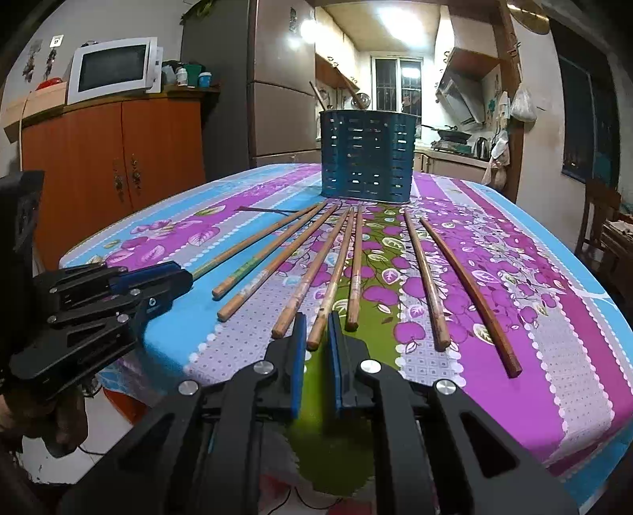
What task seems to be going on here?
A gripper seems to be picking up wooden sticks from the table, perhaps to put them in the basket.
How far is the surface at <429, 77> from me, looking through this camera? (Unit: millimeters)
About 2534 millimetres
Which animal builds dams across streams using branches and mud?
The beaver
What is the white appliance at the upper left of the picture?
A microwave oven
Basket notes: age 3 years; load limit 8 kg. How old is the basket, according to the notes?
The notes say the basket is 3 years old.
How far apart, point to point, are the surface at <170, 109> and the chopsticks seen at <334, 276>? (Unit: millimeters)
About 1036 millimetres
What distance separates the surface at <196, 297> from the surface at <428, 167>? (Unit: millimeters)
About 1972 millimetres
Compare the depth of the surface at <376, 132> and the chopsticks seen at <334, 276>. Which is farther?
The surface at <376, 132>
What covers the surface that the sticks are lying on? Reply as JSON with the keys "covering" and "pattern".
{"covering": "tablecloth", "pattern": "floral"}
